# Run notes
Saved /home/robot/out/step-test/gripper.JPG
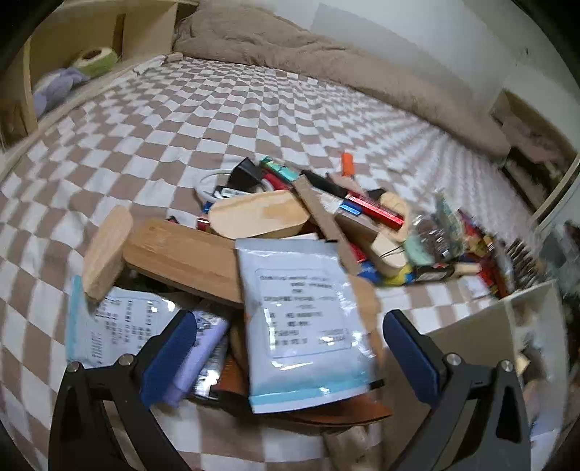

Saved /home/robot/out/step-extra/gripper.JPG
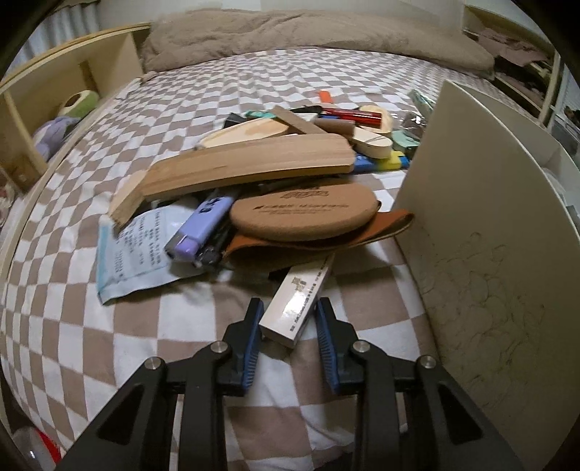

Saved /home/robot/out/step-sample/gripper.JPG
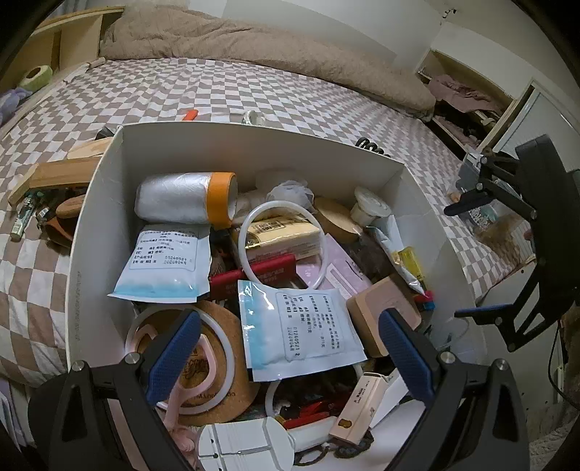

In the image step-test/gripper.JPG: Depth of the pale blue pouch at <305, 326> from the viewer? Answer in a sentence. I'd estimate 0.103 m.
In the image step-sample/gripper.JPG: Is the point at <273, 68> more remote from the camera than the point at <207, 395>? yes
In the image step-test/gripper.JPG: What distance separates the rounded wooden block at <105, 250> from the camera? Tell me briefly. Roughly 0.109 m from the viewpoint.
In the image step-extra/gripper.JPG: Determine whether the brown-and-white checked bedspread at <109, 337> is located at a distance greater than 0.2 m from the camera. no
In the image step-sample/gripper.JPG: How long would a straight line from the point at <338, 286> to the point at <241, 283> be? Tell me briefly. 0.095 m
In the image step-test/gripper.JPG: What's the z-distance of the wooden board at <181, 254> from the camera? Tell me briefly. 0.125 m.
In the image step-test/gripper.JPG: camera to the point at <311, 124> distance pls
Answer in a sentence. That's 0.398 m.
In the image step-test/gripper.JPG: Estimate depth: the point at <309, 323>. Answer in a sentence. The depth is 0.105 m.
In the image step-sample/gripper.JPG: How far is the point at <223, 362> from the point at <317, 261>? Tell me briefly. About 0.120 m.
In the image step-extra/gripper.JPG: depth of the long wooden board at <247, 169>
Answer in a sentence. I'd estimate 0.150 m.
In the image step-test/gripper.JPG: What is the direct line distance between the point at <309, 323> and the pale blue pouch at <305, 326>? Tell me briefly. Close to 0.003 m.
